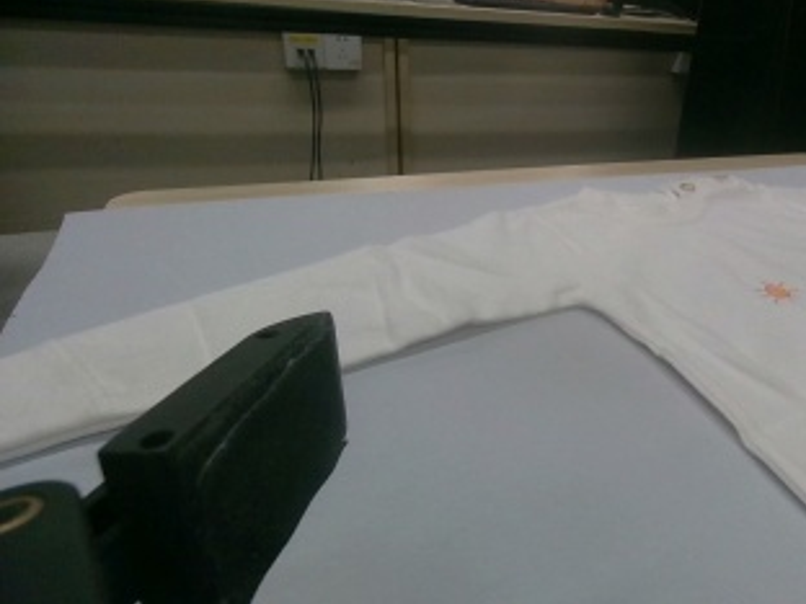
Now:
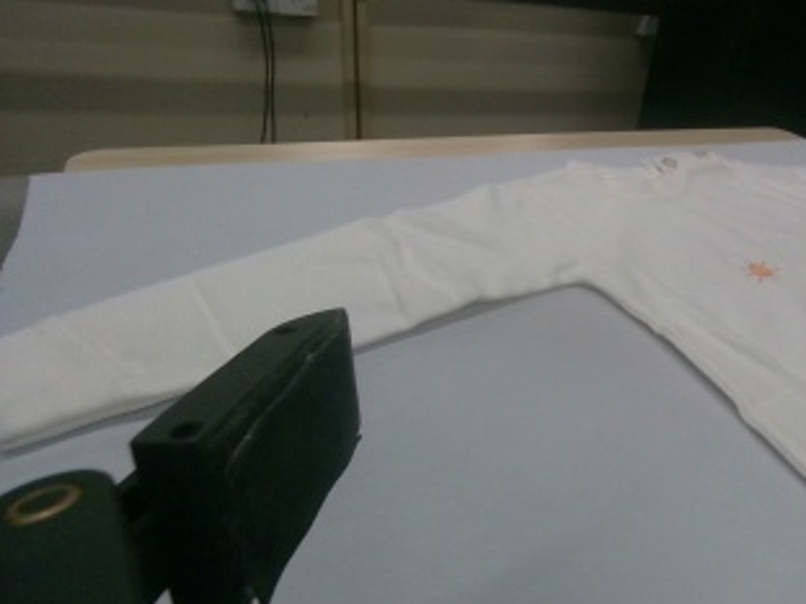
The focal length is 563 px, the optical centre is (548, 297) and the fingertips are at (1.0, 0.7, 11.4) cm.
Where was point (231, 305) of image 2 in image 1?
[223, 328]
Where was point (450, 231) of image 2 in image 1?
[452, 256]
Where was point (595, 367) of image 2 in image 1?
[587, 390]
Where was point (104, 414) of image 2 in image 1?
[81, 432]
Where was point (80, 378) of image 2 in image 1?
[65, 397]
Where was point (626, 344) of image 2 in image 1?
[623, 366]
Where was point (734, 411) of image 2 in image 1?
[735, 436]
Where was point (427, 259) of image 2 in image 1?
[424, 283]
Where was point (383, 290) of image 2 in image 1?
[375, 313]
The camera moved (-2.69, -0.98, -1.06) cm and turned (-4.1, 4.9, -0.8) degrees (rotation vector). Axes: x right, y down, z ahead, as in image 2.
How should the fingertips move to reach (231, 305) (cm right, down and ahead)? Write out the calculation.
Match in image 1: (223, 328)
Lens distortion: small
With the camera's turn undone = (223, 328) rotated by (4.1, -4.9, 0.8) degrees = (156, 283)
Parallax in x = 156 - 231 = -75 px
Pixels from centre = 156 - 548 = -392 px
Depth = (focal length * move right - pixels from centre * move ahead) / parallax = (563 * (-2.69) - (-392) * (-1.06)) / (-75) = (-1514.47 - 415.52) / (-75) = -1929.99 / (-75) = 25.7 cm
Right of the camera = (x - centre x) * depth / focal length = (231 - 548) * 25.7 / 563 = -14.5 cm
Down from the camera = (y - centre y) * depth / focal length = (305 - 297) * 25.7 / 563 = 0.4 cm
Offset = (right, down, depth) - fingertips = (-14.5, 0.4, 25.7) - (1.0, 0.7, 11.4) = (-15.5, -0.3, 14.3) cm
If I closed now, would that point be between the fingertips? no
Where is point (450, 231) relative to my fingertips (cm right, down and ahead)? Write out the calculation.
Match in image 1: (452, 256)
Lens distortion: small
With the camera's turn undone = (452, 256) rotated by (4.1, -4.9, 0.8) degrees = (401, 212)
Parallax in x = 401 - 450 = -49 px
Pixels from centre = 401 - 548 = -147 px
Depth = (focal length * move right - pixels from centre * move ahead) / parallax = (563 * (-2.69) - (-147) * (-1.06)) / (-49) = (-1514.47 - 155.82) / (-49) = -1670.29 / (-49) = 34.1 cm
Right of the camera = (x - centre x) * depth / focal length = (450 - 548) * 34.1 / 563 = -5.9 cm
Down from the camera = (y - centre y) * depth / focal length = (231 - 297) * 34.1 / 563 = -4.0 cm
Offset = (right, down, depth) - fingertips = (-5.9, -4.0, 34.1) - (1.0, 0.7, 11.4) = (-6.9, -4.7, 22.7) cm
If I closed now, would that point be between the fingertips? no
